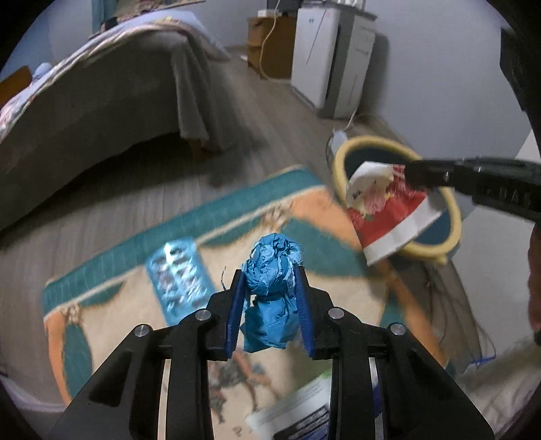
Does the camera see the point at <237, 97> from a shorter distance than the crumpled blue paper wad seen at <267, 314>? No.
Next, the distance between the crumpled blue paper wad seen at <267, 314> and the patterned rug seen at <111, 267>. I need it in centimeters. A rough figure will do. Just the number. 23
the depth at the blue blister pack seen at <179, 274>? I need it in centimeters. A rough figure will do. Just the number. 21
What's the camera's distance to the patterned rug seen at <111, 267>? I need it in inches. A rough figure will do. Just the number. 8
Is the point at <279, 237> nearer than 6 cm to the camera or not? No.
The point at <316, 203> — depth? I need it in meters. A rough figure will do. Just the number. 0.28
